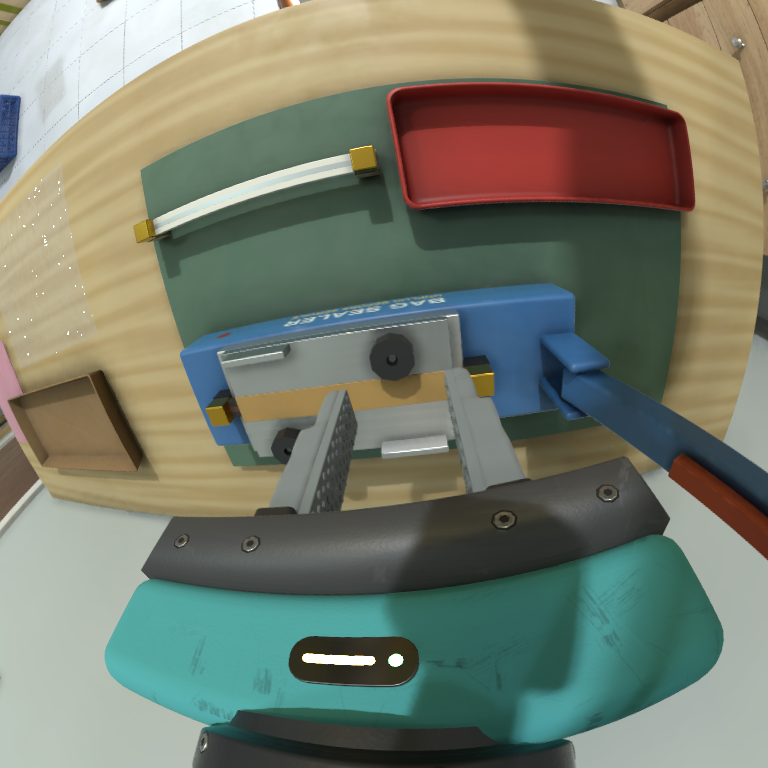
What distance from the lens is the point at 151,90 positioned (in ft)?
0.587

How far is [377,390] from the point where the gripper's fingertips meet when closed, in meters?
0.065

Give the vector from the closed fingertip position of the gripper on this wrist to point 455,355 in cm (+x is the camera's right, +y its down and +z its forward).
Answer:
(3.9, -2.5, 6.0)

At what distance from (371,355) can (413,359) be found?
24 millimetres

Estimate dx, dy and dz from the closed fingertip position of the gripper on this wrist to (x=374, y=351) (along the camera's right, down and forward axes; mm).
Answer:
(-12, -25, 36)

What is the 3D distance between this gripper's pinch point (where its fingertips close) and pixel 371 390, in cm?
6.6

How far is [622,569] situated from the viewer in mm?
37

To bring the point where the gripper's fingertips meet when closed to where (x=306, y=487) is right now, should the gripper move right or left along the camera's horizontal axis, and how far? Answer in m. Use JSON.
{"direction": "left", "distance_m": 0.030}

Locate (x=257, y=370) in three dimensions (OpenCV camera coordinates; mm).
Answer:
(-84, -9, 215)

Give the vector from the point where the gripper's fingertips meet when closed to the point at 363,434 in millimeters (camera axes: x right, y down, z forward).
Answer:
(-21, 28, 81)

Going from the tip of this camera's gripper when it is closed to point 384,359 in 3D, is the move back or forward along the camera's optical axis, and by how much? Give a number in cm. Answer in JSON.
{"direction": "forward", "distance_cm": 3.8}

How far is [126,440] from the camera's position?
0.337m

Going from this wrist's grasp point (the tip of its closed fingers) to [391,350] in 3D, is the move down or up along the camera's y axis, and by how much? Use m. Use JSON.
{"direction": "up", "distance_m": 0.025}

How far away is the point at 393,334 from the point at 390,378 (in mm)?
25

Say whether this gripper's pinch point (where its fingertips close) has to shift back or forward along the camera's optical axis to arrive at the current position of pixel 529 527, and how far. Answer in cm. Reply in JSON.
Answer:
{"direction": "back", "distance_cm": 10.1}

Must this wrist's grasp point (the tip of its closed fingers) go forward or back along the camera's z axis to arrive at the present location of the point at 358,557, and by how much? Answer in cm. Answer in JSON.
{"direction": "back", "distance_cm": 9.8}

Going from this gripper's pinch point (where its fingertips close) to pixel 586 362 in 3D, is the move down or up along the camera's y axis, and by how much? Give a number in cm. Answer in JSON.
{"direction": "up", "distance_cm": 1.9}

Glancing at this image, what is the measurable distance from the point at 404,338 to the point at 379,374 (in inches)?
0.98

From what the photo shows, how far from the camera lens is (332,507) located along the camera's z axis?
10.3 centimetres

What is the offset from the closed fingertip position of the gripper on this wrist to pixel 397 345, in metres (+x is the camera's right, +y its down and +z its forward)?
(0.001, -0.028, 0.034)
